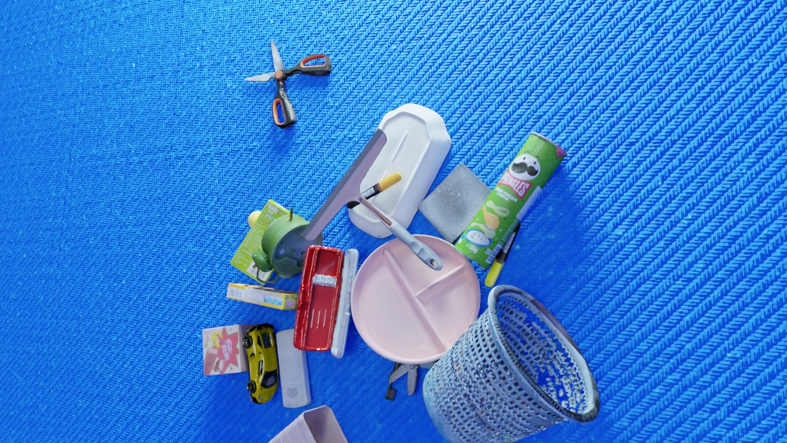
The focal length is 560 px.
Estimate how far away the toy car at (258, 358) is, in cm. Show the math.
Opposite edges: (257, 324), (265, 403)
Physical size across the line of sight: about 15.5 cm
Size in the image = sqrt((265 - 257)^2 + (403 - 324)^2) = 79 px
Depth = focal length * physical size / size in the image = 560 * 15.5 / 79 = 109.9 cm
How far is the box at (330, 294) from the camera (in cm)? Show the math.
Opposite edges: (332, 247), (316, 351)
Physical size across the line of sight: about 19.6 cm
Size in the image = sqrt((332 - 316)^2 + (351 - 247)^2) = 105 px
Depth = focal length * physical size / size in the image = 560 * 19.6 / 105 = 104.5 cm
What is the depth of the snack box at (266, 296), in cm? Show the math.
Opposite edges: (227, 288), (297, 302)
Physical size across the line of sight: about 14.2 cm
Size in the image = sqrt((297 - 227)^2 + (302 - 288)^2) = 71 px
Depth = focal length * physical size / size in the image = 560 * 14.2 / 71 = 112.0 cm
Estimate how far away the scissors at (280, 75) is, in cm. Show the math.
Opposite edges: (325, 54), (276, 125)
Physical size across the line of sight: about 18.7 cm
Size in the image = sqrt((325 - 276)^2 + (125 - 54)^2) = 86 px
Depth = focal length * physical size / size in the image = 560 * 18.7 / 86 = 121.8 cm
